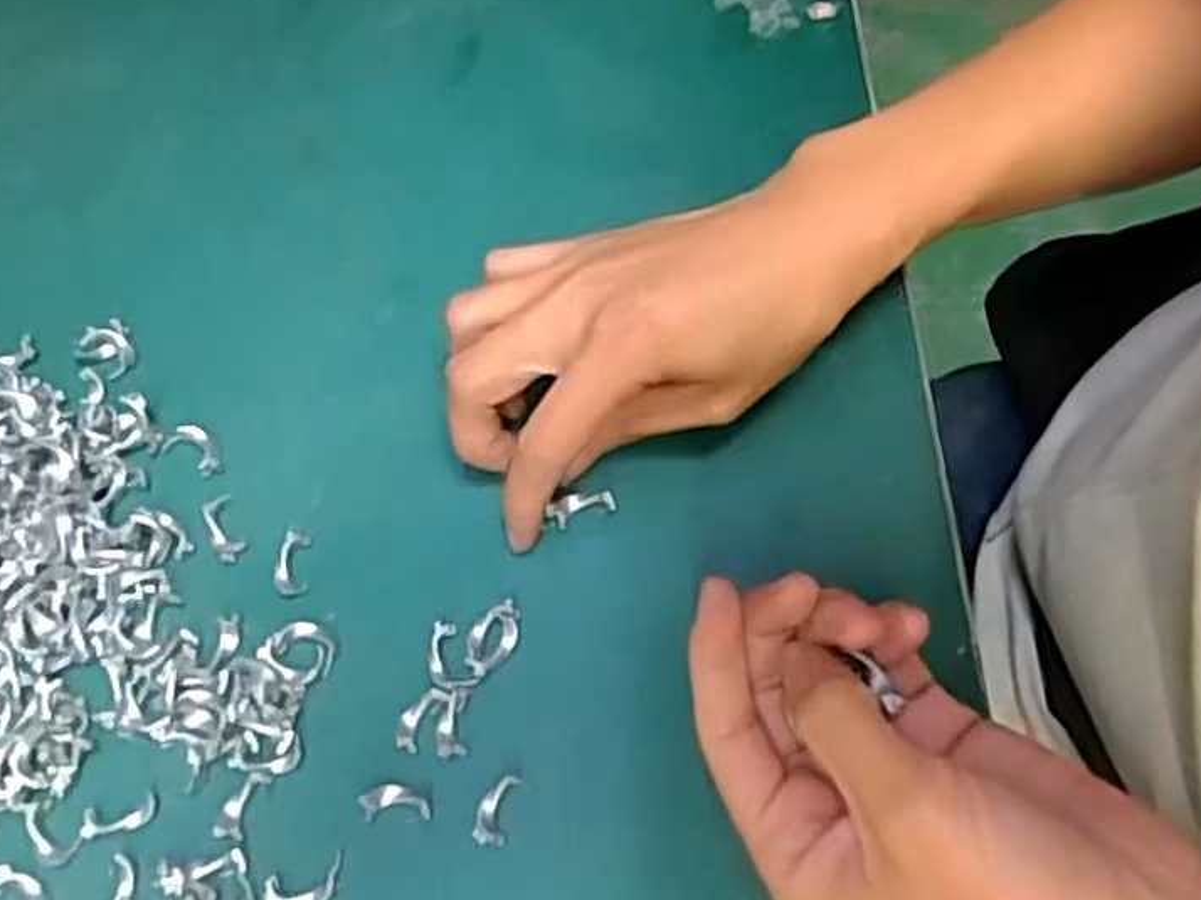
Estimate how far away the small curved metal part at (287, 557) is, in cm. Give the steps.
Opposite edges: (295, 530), (286, 597)
Actual size ~ 2.0 cm
Size in pixels = sqrt((295 - 286)**2 + (597 - 530)**2) = 68 px
Focal length ~ 1100 px
Distance from the camera = focal length * actual size / size in pixels = 1100 * 2.0 / 68 = 32.4 cm
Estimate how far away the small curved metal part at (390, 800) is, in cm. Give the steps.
Opposite edges: (357, 801), (429, 802)
Actual size ~ 2.0 cm
Size in pixels = sqrt((429 - 357)**2 + (802 - 801)**2) = 72 px
Distance from the camera = focal length * actual size / size in pixels = 1100 * 2.0 / 72 = 30.6 cm
